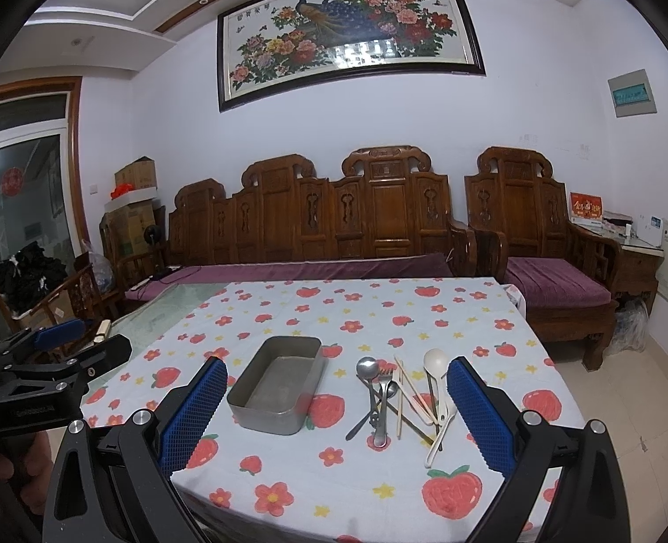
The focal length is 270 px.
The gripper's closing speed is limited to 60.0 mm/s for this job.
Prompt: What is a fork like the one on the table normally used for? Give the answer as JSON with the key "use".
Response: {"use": "picking up and eating food"}

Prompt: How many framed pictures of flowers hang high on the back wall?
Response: There is one framed flower picture on the back wall.

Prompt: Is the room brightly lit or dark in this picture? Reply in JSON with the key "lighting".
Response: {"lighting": "brightly lit"}

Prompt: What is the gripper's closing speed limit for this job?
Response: The gripper's closing speed is limited to 60.0 mm/s.

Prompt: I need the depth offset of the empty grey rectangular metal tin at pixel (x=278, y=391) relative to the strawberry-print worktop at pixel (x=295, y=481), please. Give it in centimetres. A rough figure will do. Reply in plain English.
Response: From the viewpoint, the empty grey rectangular metal tin at pixel (x=278, y=391) is farther than the strawberry-print worktop at pixel (x=295, y=481) by approximately 18 centimeters.

